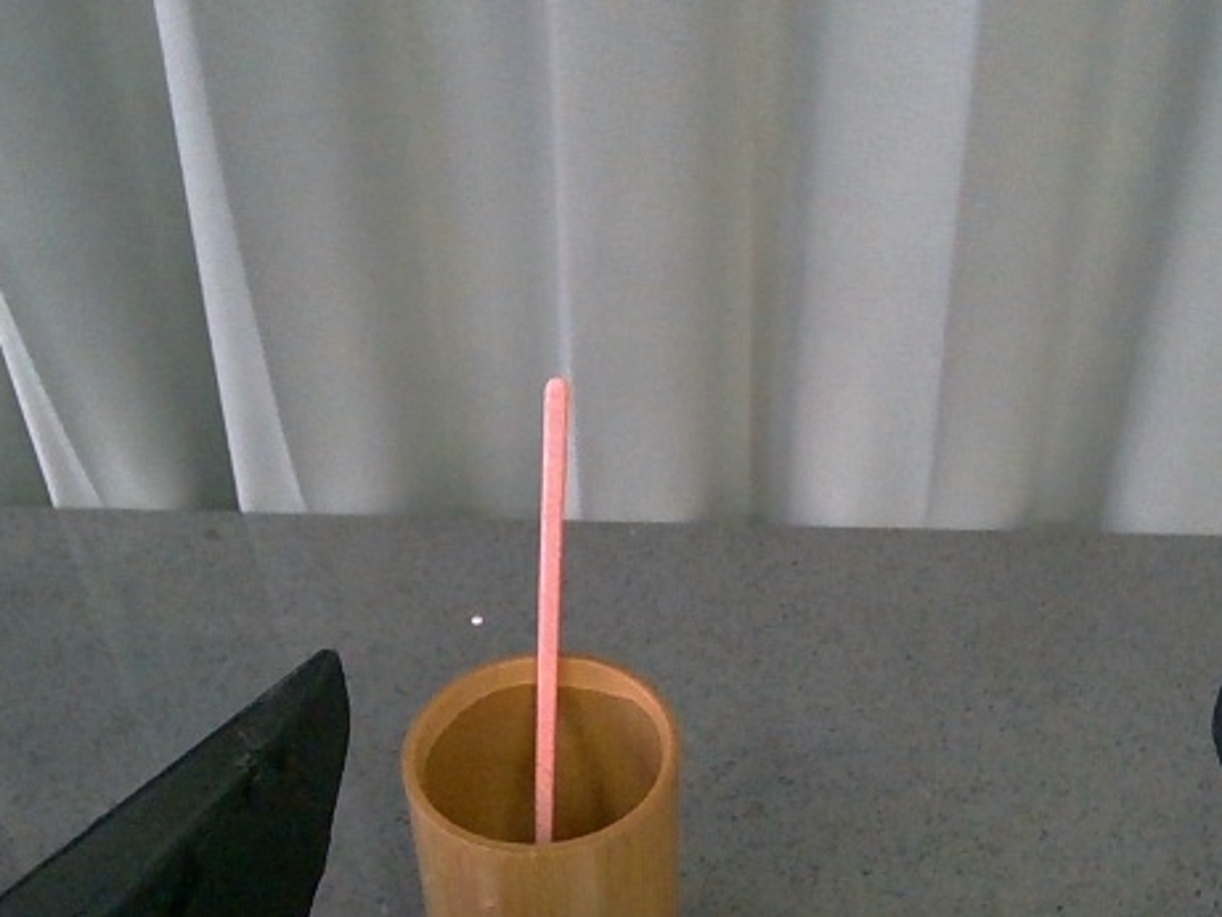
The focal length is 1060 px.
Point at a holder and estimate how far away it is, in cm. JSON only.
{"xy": [547, 913], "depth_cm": 29.0}
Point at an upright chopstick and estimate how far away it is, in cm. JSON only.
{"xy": [555, 565], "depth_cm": 33.6}
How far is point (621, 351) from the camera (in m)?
0.586
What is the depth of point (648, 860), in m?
0.301
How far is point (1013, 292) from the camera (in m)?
0.559
